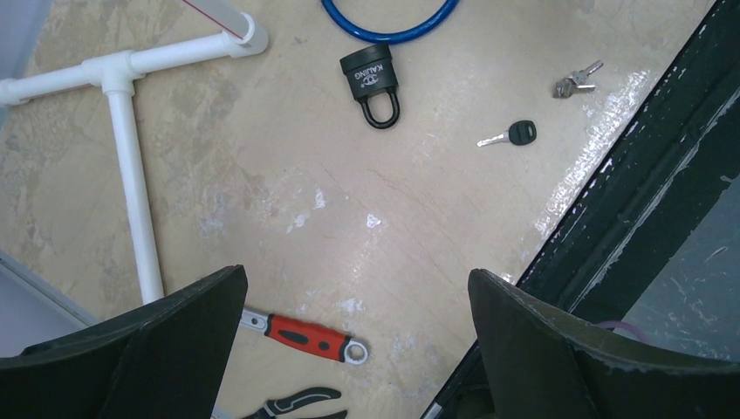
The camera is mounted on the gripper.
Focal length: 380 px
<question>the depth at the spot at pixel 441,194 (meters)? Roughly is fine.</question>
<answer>0.44 meters</answer>
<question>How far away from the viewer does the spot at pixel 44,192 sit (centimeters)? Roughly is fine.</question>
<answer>53 centimeters</answer>
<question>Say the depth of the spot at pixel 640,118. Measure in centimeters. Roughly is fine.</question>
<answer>39 centimeters</answer>
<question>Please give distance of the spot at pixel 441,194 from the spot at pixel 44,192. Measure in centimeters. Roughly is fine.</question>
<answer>55 centimeters</answer>
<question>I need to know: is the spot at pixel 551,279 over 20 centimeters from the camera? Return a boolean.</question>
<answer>true</answer>
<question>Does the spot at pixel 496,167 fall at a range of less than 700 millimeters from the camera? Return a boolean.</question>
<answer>true</answer>
